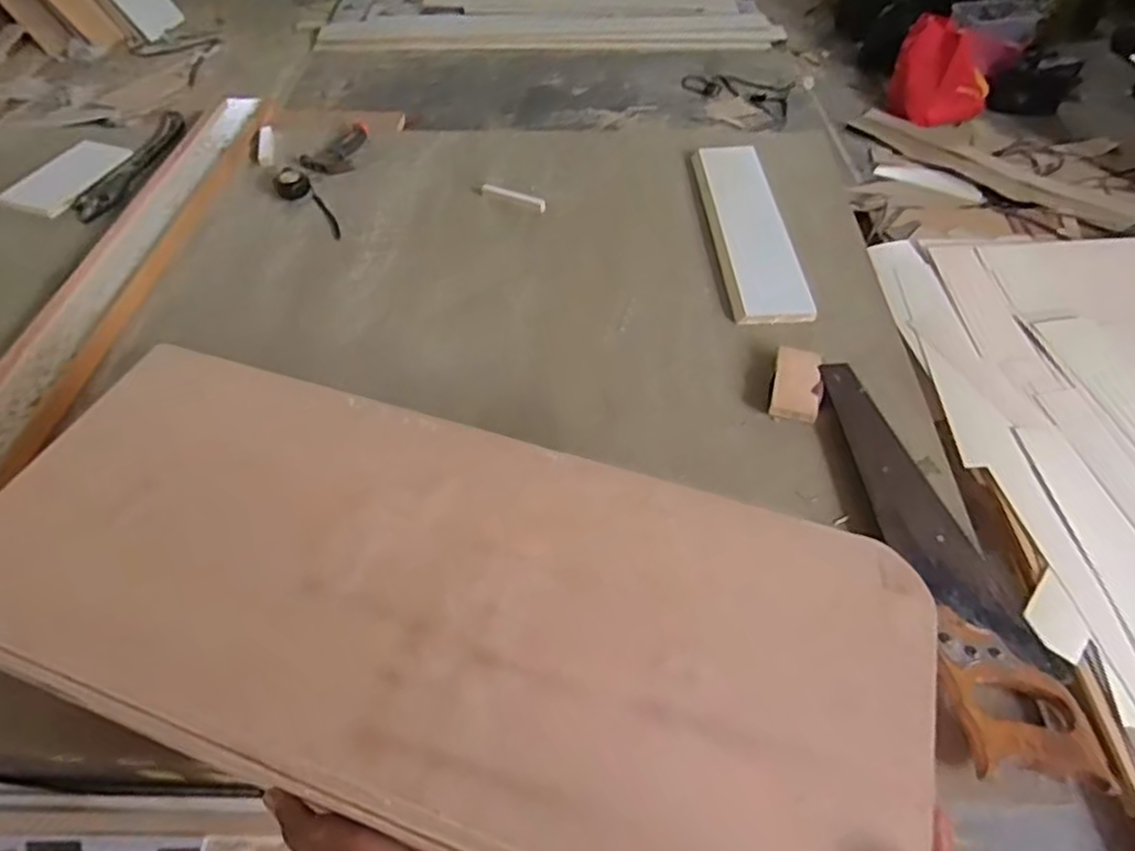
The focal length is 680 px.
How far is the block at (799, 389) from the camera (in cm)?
92.6
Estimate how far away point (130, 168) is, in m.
1.304
